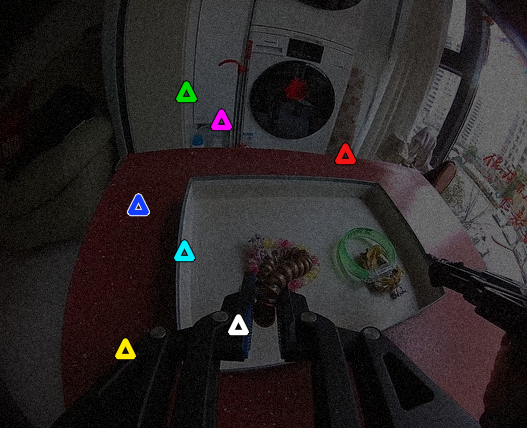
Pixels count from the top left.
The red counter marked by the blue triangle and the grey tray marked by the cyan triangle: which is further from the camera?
The red counter
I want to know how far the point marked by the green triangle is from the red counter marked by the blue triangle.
Around 776 millimeters
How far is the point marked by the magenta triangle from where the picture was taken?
Around 1046 millimeters
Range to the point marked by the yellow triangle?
Around 129 millimeters
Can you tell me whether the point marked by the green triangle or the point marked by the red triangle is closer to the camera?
The point marked by the green triangle
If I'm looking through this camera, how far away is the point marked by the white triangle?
Around 73 millimeters
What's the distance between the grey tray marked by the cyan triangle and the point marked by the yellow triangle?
Around 117 millimeters
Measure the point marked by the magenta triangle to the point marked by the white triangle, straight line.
Around 1197 millimeters
